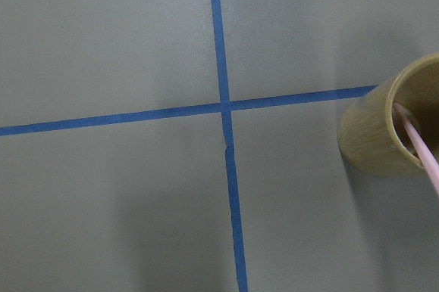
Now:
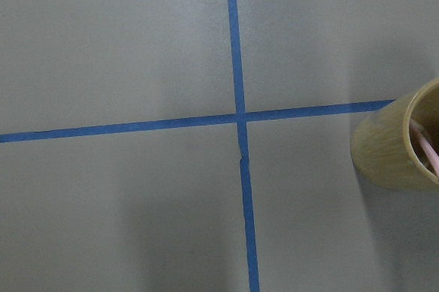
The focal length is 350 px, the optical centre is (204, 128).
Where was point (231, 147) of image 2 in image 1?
[216, 137]
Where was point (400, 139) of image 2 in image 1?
[383, 123]
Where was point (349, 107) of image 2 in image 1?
[336, 93]
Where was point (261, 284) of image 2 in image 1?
[248, 275]
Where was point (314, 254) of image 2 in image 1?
[301, 244]
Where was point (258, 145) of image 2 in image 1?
[243, 134]
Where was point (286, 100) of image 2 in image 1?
[272, 87]
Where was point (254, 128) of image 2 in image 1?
[239, 117]
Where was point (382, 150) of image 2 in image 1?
[366, 135]
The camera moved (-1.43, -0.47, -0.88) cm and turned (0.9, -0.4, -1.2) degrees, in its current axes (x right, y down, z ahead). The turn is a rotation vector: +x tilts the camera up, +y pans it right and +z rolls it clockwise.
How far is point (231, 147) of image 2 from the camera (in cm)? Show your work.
In image 1: (216, 137)
Lens distortion: small
Without the rotation = (216, 137) rotated by (-0.9, 0.4, 1.2) degrees = (218, 143)
Shift in x = 218 - 231 = -13 px
Pixels from centre = 218 - 204 = 14 px
Depth = (focal length * move right - pixels from centre * move ahead) / shift = (350 * (-1.43) - 14 * (-0.88)) / (-13) = (-500.5 - (-12.32)) / (-13) = -488.18 / (-13) = 37.6 cm
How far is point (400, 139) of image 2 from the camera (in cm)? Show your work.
In image 1: (383, 123)
Lens distortion: small
Without the rotation = (383, 123) rotated by (-0.9, 0.4, 1.2) degrees = (386, 132)
Shift in x = 386 - 400 = -14 px
Pixels from centre = 386 - 204 = 182 px
Depth = (focal length * move right - pixels from centre * move ahead) / shift = (350 * (-1.43) - 182 * (-0.88)) / (-14) = (-500.5 - (-160.16)) / (-14) = -340.34 / (-14) = 24.3 cm
